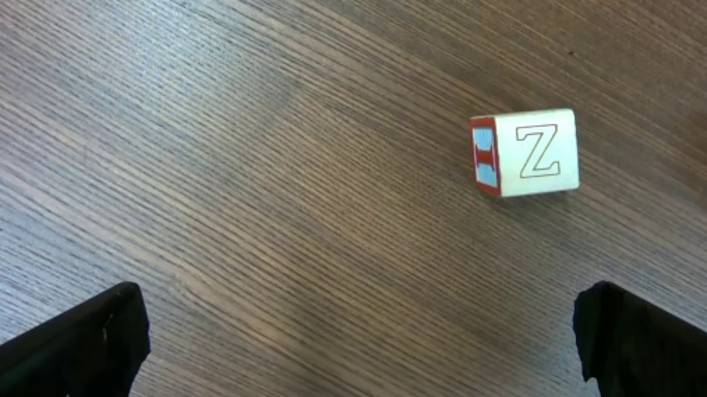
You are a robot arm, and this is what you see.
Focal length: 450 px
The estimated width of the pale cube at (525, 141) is 4 cm.
